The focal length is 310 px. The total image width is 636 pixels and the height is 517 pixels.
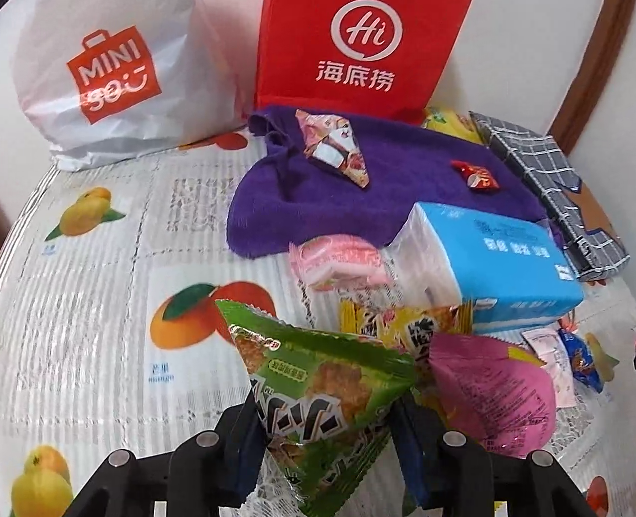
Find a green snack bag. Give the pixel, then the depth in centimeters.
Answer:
[320, 396], 8.0 centimeters

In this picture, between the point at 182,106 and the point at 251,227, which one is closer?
the point at 251,227

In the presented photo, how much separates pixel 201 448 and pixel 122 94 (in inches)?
12.67

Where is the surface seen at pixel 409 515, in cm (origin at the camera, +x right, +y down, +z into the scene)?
(4.8, 13.3, 11.3)

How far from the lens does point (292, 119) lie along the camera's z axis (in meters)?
0.349

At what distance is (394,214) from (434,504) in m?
0.199

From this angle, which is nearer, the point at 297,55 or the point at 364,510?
the point at 364,510

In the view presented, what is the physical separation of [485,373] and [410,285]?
0.301ft

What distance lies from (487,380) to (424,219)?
113mm

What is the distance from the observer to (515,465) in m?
0.055

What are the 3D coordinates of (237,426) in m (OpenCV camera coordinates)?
(-0.024, 0.047, 0.076)

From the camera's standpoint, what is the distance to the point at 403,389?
3.20 inches

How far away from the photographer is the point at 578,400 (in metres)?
0.174

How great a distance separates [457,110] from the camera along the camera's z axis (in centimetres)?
50.6

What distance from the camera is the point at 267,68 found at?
1.002ft

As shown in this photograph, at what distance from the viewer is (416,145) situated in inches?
15.41

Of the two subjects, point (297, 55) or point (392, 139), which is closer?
point (297, 55)

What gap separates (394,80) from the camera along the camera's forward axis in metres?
0.336
